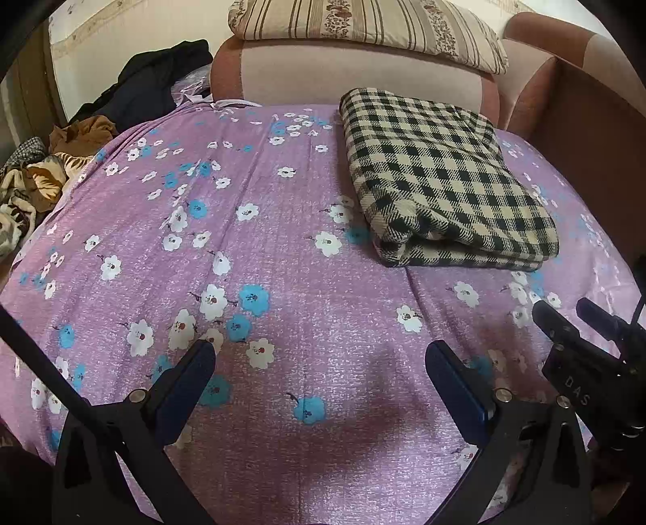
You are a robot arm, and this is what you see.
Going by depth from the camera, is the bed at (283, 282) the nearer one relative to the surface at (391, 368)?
no
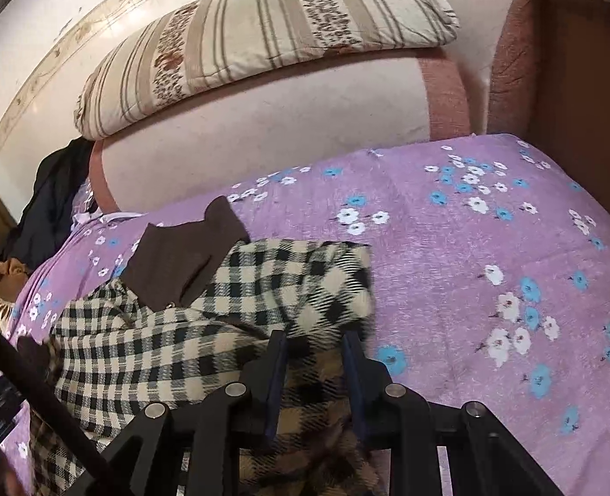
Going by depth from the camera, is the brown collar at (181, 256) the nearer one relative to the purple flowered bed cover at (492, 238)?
no
